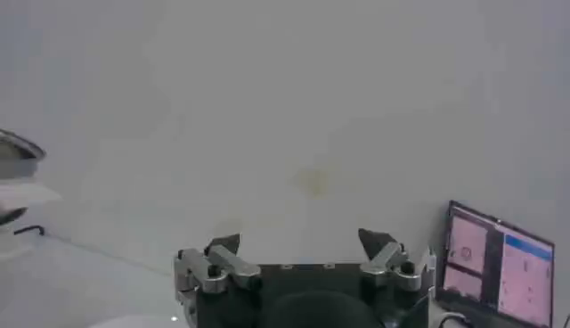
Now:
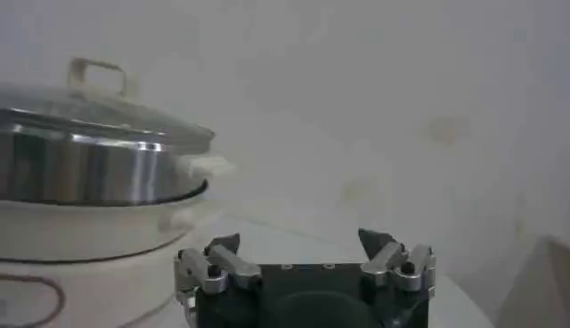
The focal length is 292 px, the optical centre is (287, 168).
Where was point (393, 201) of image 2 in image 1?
[261, 244]
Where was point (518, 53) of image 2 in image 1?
[376, 125]
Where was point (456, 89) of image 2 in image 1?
[326, 146]
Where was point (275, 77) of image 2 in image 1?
[158, 104]
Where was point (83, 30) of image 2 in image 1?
out of view
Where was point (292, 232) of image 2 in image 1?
[153, 268]
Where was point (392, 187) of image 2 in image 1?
[261, 230]
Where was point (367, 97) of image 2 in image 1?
[247, 140]
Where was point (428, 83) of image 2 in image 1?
[304, 137]
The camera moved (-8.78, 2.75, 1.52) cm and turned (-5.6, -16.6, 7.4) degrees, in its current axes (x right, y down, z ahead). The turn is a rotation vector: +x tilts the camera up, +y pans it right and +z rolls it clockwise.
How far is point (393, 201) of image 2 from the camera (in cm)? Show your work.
Same point in image 1: (261, 244)
Lens distortion: small
Corrected for the turn = (261, 244) rotated by (5.6, 16.6, -7.4) degrees = (354, 213)
Disparity in x = 354 - 393 = -39 px
Pixels from centre = 354 - 287 = 67 px
Depth = (focal length * move right - pixels from centre * move ahead) / disparity = (292 * (-8.78) - 67 * 1.52) / (-39) = (-2563.76 - 101.84) / (-39) = -2665.6 / (-39) = 68.3 cm
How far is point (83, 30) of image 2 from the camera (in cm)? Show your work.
Same point in image 1: out of view, so can't triangulate
Depth by eye: about 73.0 cm
